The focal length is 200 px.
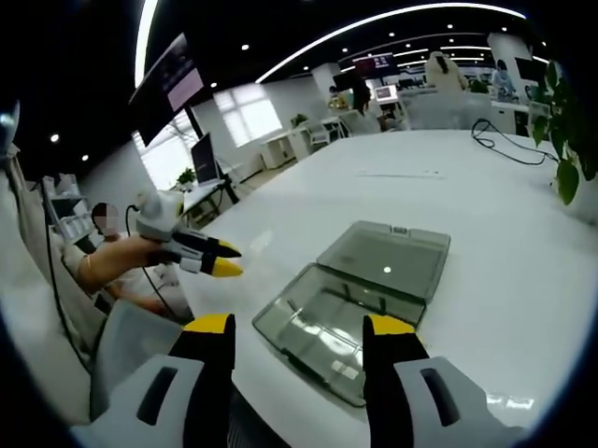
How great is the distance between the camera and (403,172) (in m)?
0.485

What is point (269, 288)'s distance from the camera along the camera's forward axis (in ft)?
1.052

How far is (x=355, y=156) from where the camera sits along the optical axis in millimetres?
760

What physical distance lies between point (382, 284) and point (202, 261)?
0.245 meters

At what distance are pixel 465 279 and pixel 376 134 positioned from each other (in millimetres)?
1037

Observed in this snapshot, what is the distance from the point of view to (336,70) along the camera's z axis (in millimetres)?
4240

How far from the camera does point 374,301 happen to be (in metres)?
0.211

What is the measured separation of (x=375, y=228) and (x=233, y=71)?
5.313 metres

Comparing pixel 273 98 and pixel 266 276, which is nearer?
pixel 266 276

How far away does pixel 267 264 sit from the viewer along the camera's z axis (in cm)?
37.9

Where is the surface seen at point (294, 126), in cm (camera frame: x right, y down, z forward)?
(-10.7, -225.2, 396.6)

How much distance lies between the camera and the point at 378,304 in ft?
0.681

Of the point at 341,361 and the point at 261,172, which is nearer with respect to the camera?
the point at 341,361

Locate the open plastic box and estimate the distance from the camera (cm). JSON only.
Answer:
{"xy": [355, 299], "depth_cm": 23.6}

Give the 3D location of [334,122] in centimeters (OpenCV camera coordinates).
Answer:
(60.5, -185.2, 308.5)

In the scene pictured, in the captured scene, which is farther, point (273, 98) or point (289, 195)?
point (273, 98)

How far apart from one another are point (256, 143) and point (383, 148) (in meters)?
4.671

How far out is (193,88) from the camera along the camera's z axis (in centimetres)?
58.0
